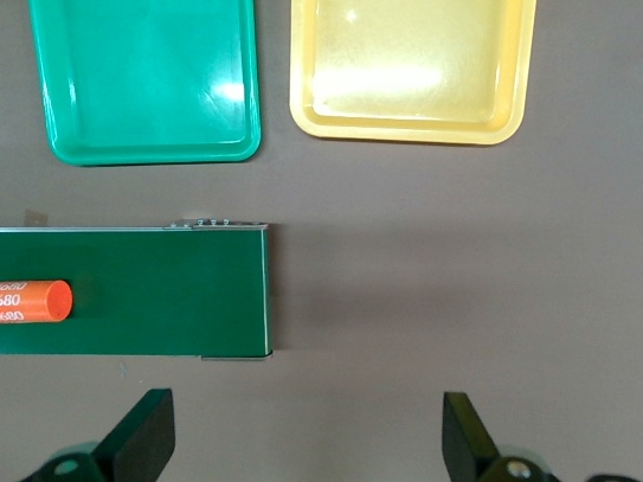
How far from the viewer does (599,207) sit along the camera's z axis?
541mm

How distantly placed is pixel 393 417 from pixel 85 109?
555 mm

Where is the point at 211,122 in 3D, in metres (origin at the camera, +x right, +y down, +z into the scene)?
(-0.132, -0.143, 0.555)

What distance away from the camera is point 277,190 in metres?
0.565

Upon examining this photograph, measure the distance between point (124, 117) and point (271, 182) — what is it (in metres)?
0.194

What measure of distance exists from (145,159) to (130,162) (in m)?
0.020

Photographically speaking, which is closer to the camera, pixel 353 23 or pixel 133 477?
pixel 133 477

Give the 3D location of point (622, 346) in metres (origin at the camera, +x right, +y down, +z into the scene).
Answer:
(0.389, 0.137, 0.572)

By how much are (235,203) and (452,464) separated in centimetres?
47.7

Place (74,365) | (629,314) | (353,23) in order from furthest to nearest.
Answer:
(74,365) > (629,314) > (353,23)

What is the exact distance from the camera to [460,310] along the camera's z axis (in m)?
0.579

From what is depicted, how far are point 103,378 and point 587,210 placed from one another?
2.187ft

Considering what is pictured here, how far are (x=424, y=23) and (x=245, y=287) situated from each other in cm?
36.4

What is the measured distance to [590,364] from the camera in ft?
1.903

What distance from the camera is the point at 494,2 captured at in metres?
0.505

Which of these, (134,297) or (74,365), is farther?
(74,365)

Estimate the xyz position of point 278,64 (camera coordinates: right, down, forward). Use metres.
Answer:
(-0.050, -0.207, 0.536)

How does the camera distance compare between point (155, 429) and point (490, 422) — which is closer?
point (155, 429)

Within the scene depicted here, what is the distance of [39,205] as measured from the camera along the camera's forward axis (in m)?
0.593

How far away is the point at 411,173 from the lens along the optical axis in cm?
54.9

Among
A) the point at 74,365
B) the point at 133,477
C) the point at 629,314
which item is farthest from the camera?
the point at 74,365

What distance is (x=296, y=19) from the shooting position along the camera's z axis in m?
0.512

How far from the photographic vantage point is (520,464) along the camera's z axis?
0.102 metres
